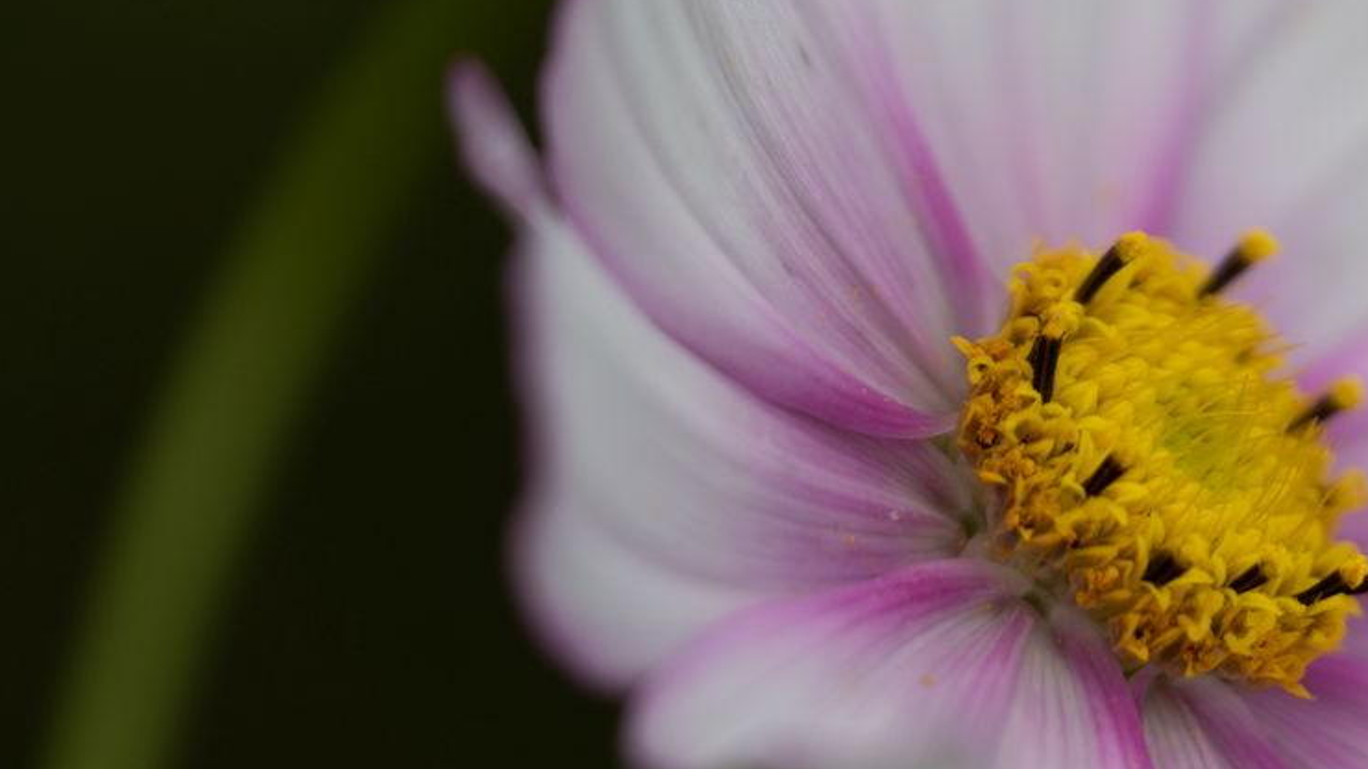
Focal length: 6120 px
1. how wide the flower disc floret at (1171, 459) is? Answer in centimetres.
1.5 centimetres.
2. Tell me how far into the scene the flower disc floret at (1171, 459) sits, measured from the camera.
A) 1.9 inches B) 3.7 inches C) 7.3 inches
C
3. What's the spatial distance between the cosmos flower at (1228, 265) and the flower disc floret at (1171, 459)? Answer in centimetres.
1.0 centimetres.
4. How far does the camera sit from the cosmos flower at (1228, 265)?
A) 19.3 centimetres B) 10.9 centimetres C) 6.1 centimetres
A
